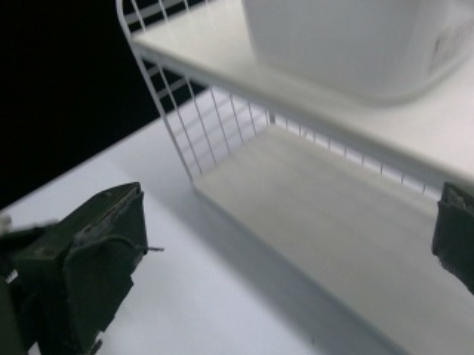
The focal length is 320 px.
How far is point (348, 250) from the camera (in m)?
0.314
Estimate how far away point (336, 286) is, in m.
0.291
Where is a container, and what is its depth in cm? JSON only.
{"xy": [376, 48], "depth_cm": 13.5}
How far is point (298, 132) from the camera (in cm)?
46.4
